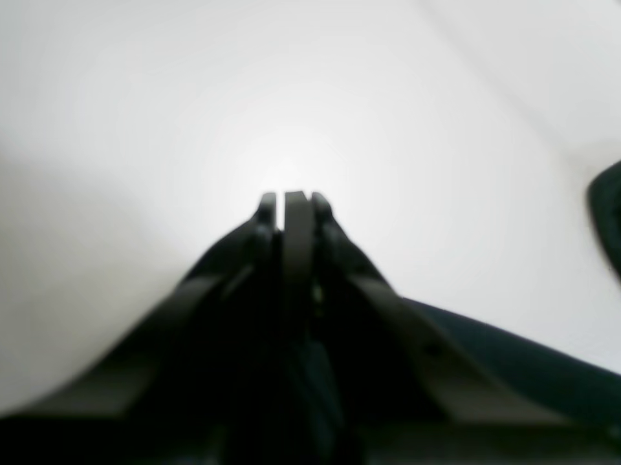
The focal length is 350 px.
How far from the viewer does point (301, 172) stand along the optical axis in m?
0.19

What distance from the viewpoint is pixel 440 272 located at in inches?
7.79

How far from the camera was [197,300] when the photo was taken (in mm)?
74

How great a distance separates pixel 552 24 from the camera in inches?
11.77

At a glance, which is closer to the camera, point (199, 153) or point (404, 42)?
point (199, 153)

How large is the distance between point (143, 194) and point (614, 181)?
0.30 meters

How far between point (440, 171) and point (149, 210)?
0.548ft

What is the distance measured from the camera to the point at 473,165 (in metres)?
0.23

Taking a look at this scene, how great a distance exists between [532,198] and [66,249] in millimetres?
264

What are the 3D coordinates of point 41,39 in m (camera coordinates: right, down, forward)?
(-0.138, -0.099, 0.169)

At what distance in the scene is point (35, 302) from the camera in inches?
5.42

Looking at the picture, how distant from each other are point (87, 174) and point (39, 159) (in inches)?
0.86

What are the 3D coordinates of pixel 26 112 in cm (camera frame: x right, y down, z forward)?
(-13.5, -5.7, 15.8)

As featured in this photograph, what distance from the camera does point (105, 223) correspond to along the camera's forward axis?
0.15 m

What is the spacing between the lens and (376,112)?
0.22 m

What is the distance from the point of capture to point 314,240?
10.6 cm

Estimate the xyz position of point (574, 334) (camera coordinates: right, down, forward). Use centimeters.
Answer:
(15.2, 5.9, 21.2)

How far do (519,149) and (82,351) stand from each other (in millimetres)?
275

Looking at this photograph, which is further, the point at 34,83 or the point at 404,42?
the point at 404,42

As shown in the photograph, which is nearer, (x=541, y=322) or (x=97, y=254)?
(x=97, y=254)

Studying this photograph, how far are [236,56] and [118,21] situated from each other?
66 millimetres
